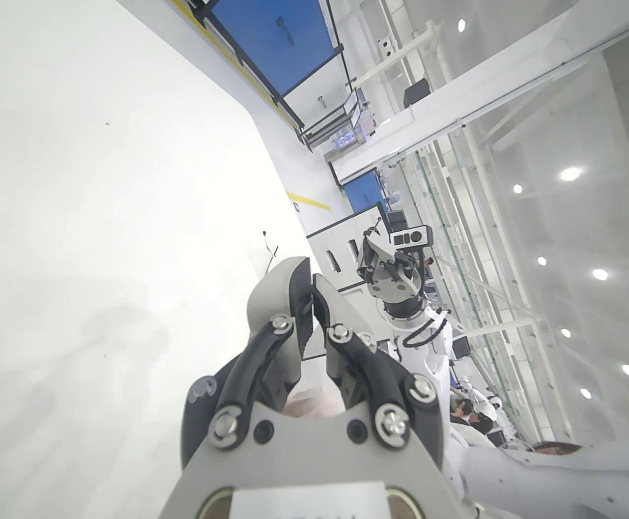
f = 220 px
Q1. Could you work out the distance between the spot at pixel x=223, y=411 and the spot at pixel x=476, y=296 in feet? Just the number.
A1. 16.1

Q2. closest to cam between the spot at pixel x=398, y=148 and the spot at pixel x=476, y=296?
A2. spot at pixel x=398, y=148

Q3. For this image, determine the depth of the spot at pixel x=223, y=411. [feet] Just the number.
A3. 0.2

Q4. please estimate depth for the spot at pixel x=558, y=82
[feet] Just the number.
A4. 7.8

